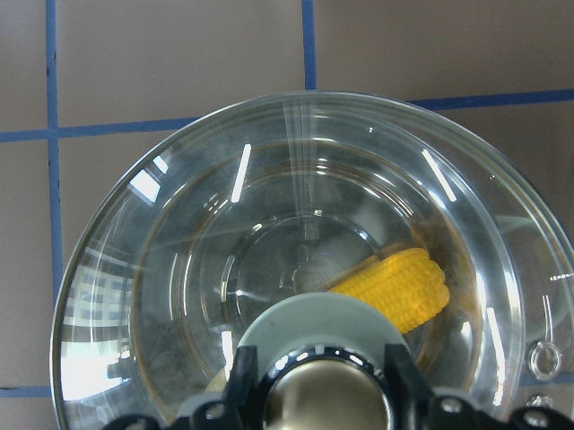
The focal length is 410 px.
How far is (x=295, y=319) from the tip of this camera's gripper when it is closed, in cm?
2.1

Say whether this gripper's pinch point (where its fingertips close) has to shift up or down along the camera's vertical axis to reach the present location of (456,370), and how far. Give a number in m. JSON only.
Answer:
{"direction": "down", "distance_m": 0.039}

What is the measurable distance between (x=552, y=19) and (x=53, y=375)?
449 millimetres

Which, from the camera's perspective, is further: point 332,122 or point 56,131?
point 56,131

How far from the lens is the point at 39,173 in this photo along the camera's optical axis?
1.270 feet

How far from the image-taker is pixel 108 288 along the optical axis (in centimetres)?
23.4

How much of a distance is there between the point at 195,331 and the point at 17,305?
211mm

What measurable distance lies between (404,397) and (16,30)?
0.46 m

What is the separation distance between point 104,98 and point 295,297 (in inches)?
12.30

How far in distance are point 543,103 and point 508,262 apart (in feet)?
0.64

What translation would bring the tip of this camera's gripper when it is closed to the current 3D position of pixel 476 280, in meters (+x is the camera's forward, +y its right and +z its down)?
(0.087, 0.099, -0.019)

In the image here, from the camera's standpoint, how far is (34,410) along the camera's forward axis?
1.240 feet

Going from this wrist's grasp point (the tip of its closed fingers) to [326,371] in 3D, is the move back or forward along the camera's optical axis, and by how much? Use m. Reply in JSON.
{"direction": "back", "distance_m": 0.021}

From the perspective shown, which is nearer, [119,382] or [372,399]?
[372,399]

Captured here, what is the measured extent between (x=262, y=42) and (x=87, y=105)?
0.568ft

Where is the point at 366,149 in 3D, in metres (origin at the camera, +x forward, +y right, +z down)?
(0.249, 0.044, -0.038)

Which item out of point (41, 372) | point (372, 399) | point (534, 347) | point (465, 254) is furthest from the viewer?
point (41, 372)

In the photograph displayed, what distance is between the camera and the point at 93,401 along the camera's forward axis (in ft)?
0.72

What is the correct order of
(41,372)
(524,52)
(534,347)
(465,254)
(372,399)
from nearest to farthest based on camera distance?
(372,399) → (534,347) → (465,254) → (524,52) → (41,372)

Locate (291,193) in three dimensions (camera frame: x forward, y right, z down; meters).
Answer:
(0.291, -0.001, -0.014)

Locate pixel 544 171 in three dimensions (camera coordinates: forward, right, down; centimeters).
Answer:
(35.0, 21.3, -3.5)

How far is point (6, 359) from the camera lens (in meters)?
0.38

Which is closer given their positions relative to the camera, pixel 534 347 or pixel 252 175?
pixel 534 347

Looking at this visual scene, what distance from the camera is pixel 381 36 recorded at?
0.36 metres

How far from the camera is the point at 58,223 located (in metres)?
0.38

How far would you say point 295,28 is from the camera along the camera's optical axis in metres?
0.37

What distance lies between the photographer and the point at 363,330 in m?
0.16
